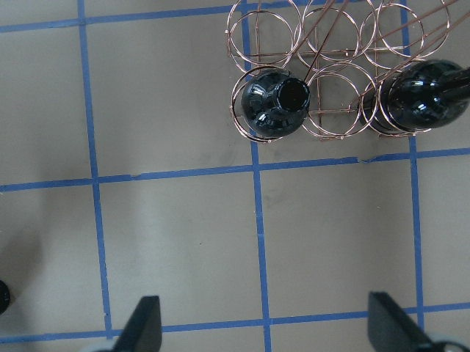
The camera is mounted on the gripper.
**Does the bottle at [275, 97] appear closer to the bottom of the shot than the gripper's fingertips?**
no

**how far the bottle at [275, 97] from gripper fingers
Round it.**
16 cm

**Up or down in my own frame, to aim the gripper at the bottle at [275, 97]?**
up

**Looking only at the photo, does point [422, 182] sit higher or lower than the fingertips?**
higher

